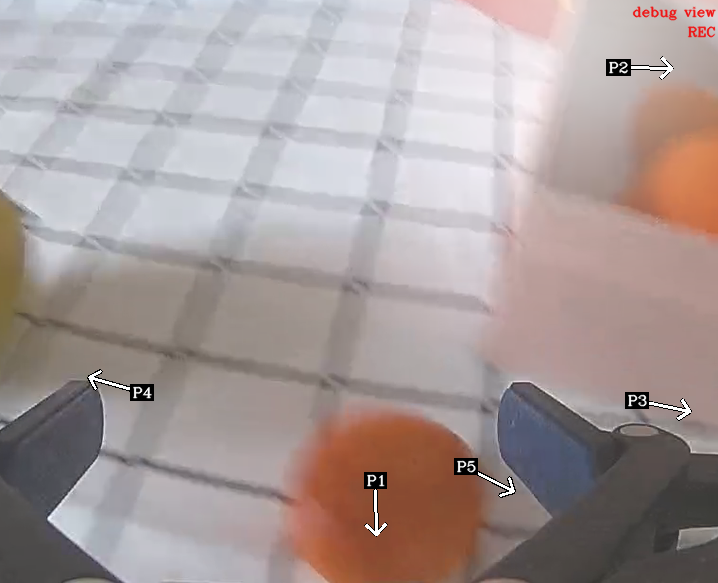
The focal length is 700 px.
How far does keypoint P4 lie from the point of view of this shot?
The z-distance from the camera to keypoint P4 is 20.7 cm.

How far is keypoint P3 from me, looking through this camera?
Keypoint P3 is at a depth of 19.8 cm.

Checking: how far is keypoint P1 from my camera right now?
Keypoint P1 sits 14.8 cm from the camera.

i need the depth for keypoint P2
In this image, the depth of keypoint P2 is roughly 30.7 cm.

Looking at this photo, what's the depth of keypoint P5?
Judging by eye, keypoint P5 is 18.9 cm from the camera.

